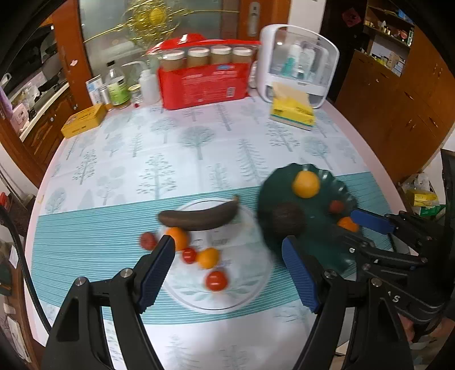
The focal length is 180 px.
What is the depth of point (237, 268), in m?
0.264
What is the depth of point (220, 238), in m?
0.290
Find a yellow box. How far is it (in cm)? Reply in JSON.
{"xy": [89, 118], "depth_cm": 42.5}
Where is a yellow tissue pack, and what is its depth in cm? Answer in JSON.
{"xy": [291, 108], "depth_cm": 43.7}
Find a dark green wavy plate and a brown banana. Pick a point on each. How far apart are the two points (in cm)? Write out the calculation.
Dark green wavy plate: at (316, 239), depth ≈ 28.6 cm
Brown banana: at (209, 219), depth ≈ 27.6 cm
Offset across the image ≈ 19.9 cm
Depth offset = 28.6 − 27.6 = 1.0 cm
Straight-line distance = √(offset across the image² + depth offset²) = √(19.9² + 1.0²) = 19.9 cm
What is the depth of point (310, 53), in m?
0.421
